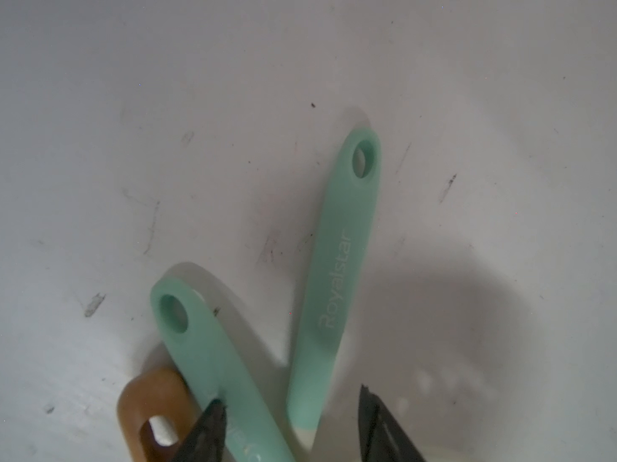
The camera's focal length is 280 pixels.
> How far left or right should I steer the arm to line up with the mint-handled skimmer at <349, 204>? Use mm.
21 mm right
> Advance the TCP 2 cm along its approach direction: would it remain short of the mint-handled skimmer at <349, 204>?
yes
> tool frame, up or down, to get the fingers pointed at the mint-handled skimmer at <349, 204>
up
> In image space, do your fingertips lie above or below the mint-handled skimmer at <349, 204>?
below
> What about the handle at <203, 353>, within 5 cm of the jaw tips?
yes
